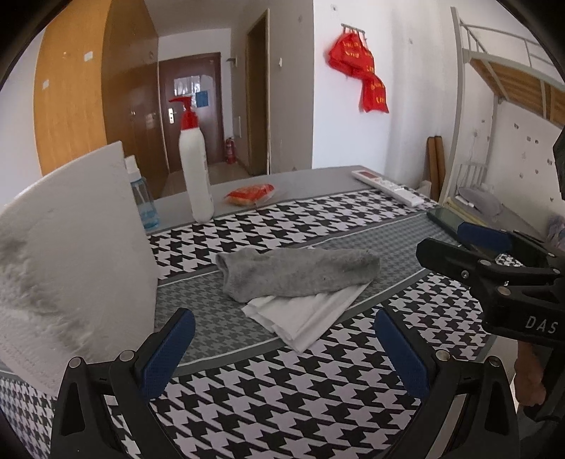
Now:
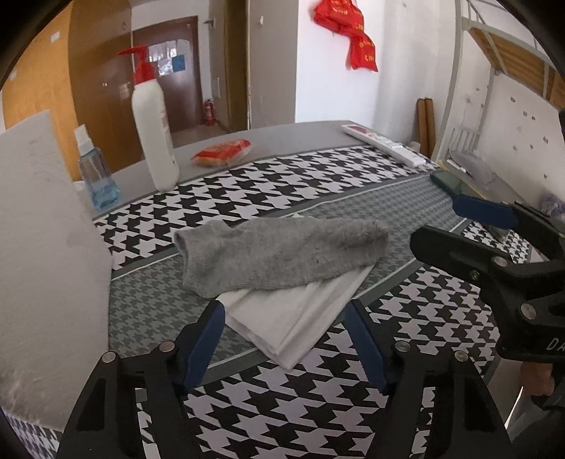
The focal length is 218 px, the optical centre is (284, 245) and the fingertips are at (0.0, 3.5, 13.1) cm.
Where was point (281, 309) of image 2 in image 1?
[297, 310]
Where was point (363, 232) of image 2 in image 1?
[359, 258]
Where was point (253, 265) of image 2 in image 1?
[277, 280]
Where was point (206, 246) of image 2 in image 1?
[241, 266]
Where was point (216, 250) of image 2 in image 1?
[249, 268]
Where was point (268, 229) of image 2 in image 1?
[288, 256]
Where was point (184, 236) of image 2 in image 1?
[225, 257]
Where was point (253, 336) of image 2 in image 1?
[276, 328]
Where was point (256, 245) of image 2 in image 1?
[279, 267]
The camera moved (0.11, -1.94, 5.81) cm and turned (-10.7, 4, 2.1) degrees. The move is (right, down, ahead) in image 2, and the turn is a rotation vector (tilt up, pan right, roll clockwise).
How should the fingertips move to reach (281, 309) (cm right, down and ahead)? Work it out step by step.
In image 1: (297, 310)
Lens distortion: small
Corrected for the turn = (297, 310) rotated by (10.7, -4, -2.1) degrees = (283, 267)
Shift in y = 267 - 309 = -42 px
Pixels from centre = 267 - 245 = 22 px
Depth = (focal length * move down - pixels from centre * move ahead) / shift = (218 * (-1.94) - 22 * 5.81) / (-42) = (-422.92 - 127.82) / (-42) = -550.74 / (-42) = 13.1 cm
Right of the camera = (x - centre x) * depth / focal length = (281 - 284) * 13.1 / 218 = -0.2 cm
Down from the camera = (y - centre y) * depth / focal length = (309 - 245) * 13.1 / 218 = 3.8 cm
From the fingertips = (right, down, depth) - fingertips = (-0.2, 3.8, 13.1) - (0.0, 3.5, 13.1) = (-0.2, 0.3, 0.0) cm
Would the fingertips close on that exact spot? yes
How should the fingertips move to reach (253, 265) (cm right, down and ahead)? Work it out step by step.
In image 1: (277, 280)
Lens distortion: small
Corrected for the turn = (277, 280) rotated by (10.7, -4, -2.1) degrees = (262, 240)
Shift in y = 240 - 265 = -25 px
Pixels from centre = 240 - 245 = -5 px
Depth = (focal length * move down - pixels from centre * move ahead) / shift = (218 * (-1.94) - (-5) * 5.81) / (-25) = (-422.92 - (-29.05)) / (-25) = -393.87 / (-25) = 15.8 cm
Right of the camera = (x - centre x) * depth / focal length = (253 - 284) * 15.8 / 218 = -2.2 cm
Down from the camera = (y - centre y) * depth / focal length = (265 - 245) * 15.8 / 218 = 1.4 cm
From the fingertips = (right, down, depth) - fingertips = (-2.2, 1.4, 15.8) - (0.0, 3.5, 13.1) = (-2.2, -2.1, 2.7) cm
Would the fingertips close on that exact spot? no
